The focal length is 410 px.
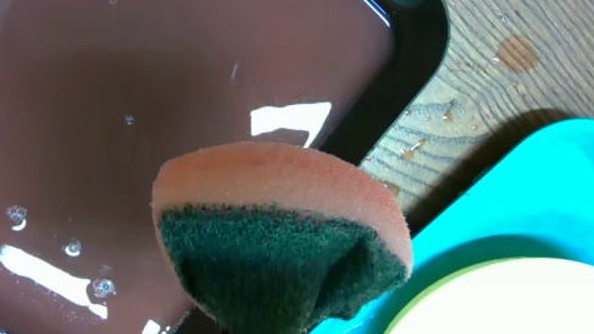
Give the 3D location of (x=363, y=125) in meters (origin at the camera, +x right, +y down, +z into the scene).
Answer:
(0.031, -0.019, 0.197)

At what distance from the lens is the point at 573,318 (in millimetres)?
263

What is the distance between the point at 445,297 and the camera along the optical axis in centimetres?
24.3

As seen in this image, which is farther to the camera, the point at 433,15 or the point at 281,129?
the point at 281,129

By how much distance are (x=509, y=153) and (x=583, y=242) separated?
3.96 inches

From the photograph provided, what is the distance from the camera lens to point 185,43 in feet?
0.619

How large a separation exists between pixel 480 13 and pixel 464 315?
0.562 ft

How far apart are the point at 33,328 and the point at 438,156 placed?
0.810 feet

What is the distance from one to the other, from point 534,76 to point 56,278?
282 mm

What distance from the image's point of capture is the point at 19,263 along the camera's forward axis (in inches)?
7.76

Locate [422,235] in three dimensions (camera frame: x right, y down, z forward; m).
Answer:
(0.069, 0.039, 0.231)

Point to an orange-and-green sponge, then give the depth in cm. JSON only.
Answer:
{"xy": [281, 240], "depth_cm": 6.7}

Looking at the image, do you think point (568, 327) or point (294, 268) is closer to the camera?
point (294, 268)

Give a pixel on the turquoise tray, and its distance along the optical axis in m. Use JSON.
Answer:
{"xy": [535, 179], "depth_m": 0.249}

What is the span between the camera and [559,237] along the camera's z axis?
266 millimetres

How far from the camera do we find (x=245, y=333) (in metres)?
0.068

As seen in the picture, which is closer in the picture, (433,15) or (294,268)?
(294,268)

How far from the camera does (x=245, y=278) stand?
2.68 inches

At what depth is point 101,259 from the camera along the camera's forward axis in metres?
0.206
